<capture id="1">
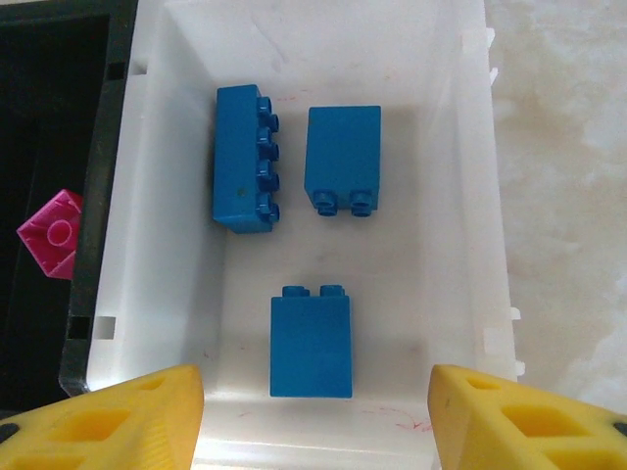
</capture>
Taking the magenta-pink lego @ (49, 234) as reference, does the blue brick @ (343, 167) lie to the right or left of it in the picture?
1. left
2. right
2

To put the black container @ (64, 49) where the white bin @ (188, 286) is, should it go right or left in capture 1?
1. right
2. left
1

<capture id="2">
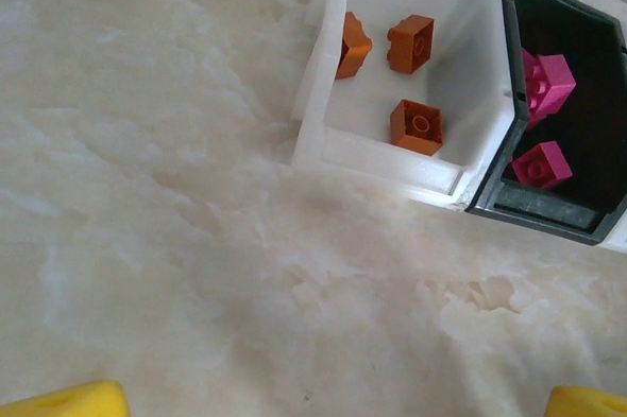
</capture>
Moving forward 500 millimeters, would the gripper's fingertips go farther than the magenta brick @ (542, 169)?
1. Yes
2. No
1

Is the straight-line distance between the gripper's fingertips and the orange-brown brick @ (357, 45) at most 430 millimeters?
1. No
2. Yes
2

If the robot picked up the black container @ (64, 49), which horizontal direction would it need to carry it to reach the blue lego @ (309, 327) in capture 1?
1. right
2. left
1

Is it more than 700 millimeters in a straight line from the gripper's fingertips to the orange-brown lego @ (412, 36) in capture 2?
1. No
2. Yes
1

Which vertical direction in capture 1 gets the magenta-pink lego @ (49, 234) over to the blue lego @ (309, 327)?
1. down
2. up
1

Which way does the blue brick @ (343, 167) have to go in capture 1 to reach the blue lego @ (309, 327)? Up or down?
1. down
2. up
1

